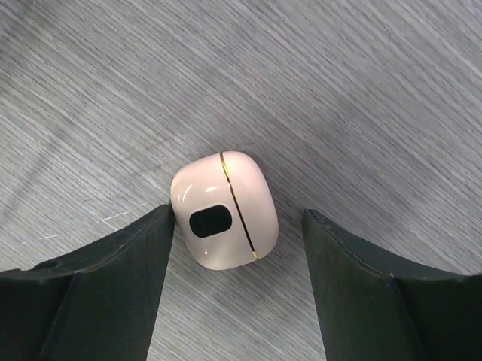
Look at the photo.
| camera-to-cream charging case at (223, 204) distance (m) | 0.134 |
